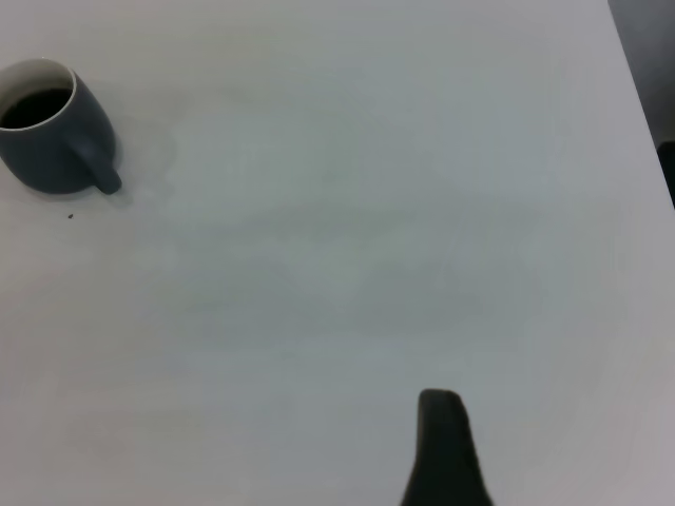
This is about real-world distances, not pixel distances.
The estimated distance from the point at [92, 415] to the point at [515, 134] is 433 mm.
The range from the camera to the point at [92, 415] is 471 mm.
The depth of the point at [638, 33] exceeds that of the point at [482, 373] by 623 mm.
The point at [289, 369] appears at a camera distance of 488 mm.
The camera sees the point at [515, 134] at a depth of 597 mm.
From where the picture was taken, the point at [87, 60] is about 638 mm away.
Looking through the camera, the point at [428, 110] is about 611 mm away.
